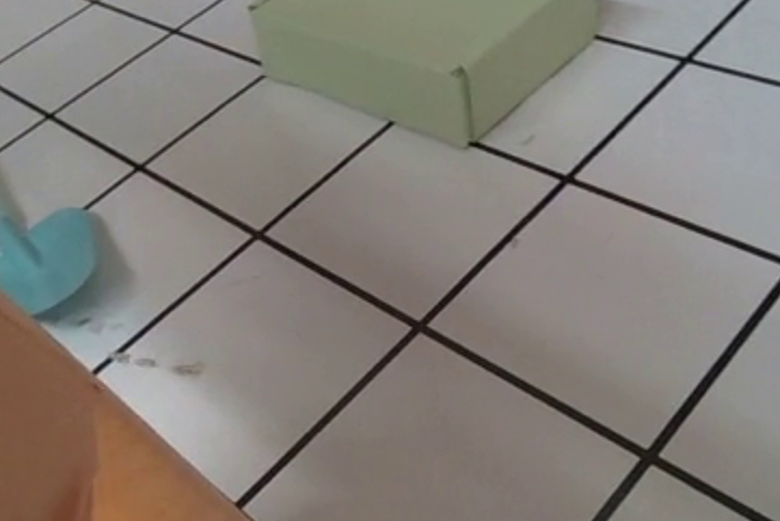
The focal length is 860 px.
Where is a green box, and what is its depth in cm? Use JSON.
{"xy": [433, 33], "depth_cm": 40.3}
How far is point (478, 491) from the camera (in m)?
0.282
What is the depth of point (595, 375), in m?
0.303
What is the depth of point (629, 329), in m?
0.312
